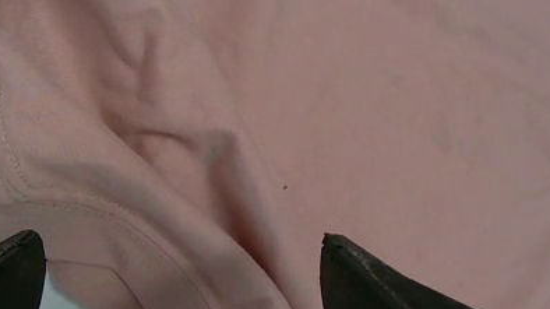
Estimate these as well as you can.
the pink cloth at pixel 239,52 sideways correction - 0.8 inches right
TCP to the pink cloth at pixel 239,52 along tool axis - 4.0 inches
